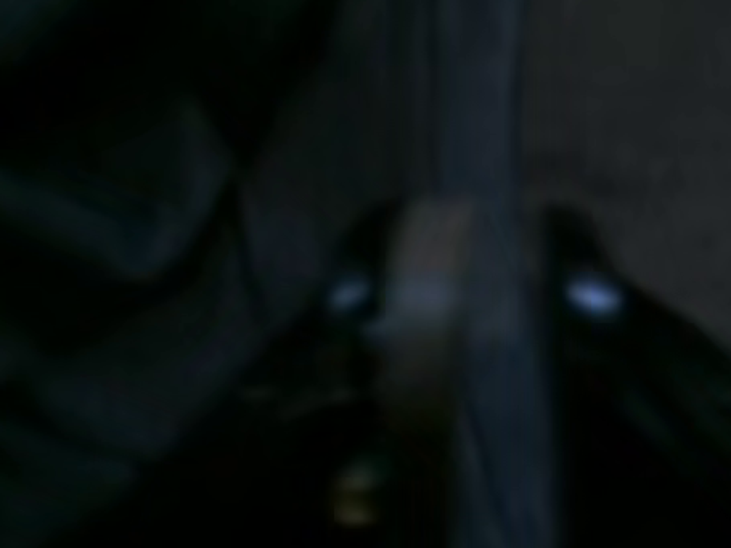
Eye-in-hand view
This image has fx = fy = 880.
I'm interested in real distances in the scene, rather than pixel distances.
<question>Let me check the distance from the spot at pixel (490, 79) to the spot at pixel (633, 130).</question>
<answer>about 0.030 metres</answer>
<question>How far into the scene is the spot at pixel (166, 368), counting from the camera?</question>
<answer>about 0.174 metres</answer>
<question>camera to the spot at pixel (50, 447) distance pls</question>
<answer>about 0.178 metres</answer>
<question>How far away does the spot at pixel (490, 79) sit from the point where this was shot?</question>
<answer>about 0.171 metres</answer>
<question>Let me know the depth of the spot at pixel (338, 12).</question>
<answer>about 0.169 metres</answer>
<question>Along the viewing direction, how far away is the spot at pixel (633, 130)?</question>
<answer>about 0.172 metres</answer>
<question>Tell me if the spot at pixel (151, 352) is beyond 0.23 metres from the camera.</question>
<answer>no</answer>
